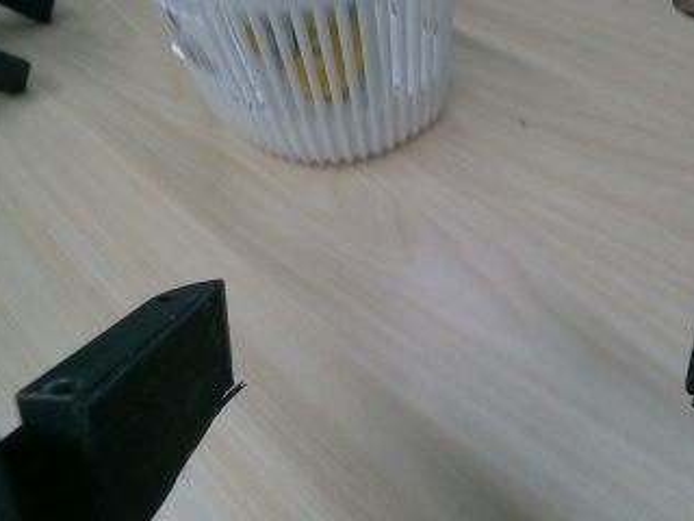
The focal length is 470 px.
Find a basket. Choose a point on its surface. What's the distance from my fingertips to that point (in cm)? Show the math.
Where the fingertips would meet: at (448, 287), depth ≈ 11.2 cm
Basket: at (315, 74), depth ≈ 19.4 cm
Forward = object depth - fingertip depth = 19.4 - 11.2 = 8.2 cm
Right of the fingertips ≈ -4.8 cm
Down from the fingertips ≈ -8.3 cm
Straight-line distance = √(forward² + right² + down²) = √(8.2² + (-4.8)² + (-8.3)²) = 12.6 cm
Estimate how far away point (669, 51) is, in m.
0.280
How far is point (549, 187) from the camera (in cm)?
22.5
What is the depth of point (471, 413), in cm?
16.8
